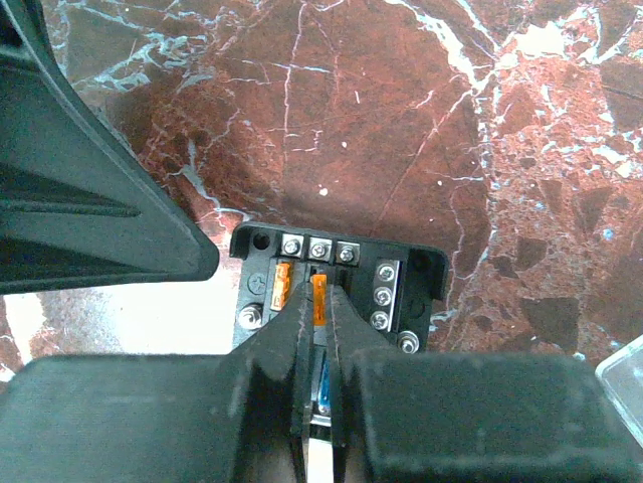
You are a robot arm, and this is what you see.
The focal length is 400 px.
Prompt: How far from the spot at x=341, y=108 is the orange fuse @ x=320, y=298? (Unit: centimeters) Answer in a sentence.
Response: Measured in 3D, the distance from the orange fuse @ x=320, y=298 to the spot at x=341, y=108 is 10.4 cm.

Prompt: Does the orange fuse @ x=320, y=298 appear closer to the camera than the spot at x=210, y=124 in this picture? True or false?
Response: true

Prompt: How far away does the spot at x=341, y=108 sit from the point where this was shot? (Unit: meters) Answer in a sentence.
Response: From the lens, the spot at x=341, y=108 is about 0.189 m away.

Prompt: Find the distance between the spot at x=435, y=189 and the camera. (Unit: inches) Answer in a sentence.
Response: Looking through the camera, the spot at x=435, y=189 is about 7.3 in away.

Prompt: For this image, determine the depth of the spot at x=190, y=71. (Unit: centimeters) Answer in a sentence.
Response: The camera is separated from the spot at x=190, y=71 by 19.7 cm.

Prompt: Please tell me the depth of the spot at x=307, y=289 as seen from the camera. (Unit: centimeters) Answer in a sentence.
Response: The spot at x=307, y=289 sits 13.8 cm from the camera.

